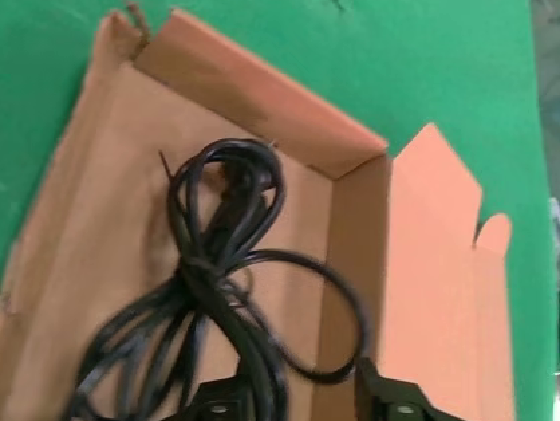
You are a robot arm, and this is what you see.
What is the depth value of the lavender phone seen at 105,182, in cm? I can't see the lavender phone here.
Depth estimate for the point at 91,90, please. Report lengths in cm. 26 cm.
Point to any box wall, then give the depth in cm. 355,209, 37 cm
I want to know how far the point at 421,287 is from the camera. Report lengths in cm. 38 cm.
